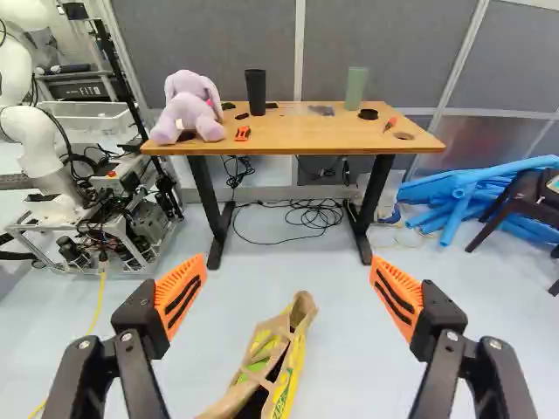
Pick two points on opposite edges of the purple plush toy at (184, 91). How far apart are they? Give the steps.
Real span ≈ 21.2 cm
Opposite edges: (183, 70), (187, 131)
Span in pixels = √((187 − 183)² + (131 − 70)²) = 61 px
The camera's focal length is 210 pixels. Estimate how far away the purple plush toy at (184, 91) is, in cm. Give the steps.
Depth = focal length × real span ÷ span in pixels = 210 × 21.2 ÷ 61 = 73.0 cm
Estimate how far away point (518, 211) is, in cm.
100.4
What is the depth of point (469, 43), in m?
1.02
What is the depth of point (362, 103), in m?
1.15
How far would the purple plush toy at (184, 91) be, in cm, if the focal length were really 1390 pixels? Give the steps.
Depth = focal length × real span ÷ span in pixels = 1390 × 21.2 ÷ 61 = 483.1 cm
